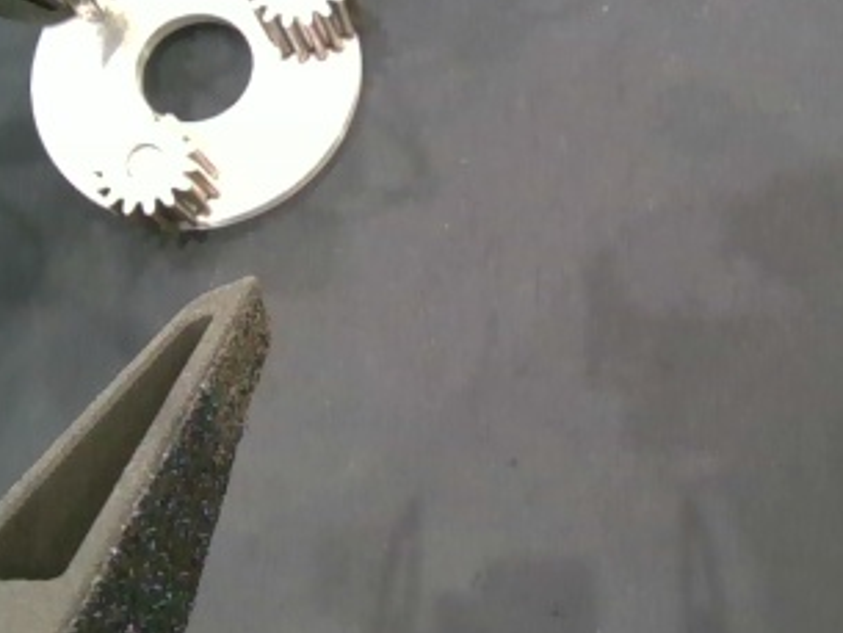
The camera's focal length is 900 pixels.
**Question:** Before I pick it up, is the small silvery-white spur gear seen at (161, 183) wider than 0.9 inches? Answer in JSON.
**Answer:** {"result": true}

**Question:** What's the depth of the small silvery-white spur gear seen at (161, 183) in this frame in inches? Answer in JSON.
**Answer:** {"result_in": 13.7}

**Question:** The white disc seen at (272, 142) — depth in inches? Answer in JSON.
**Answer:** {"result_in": 14.3}

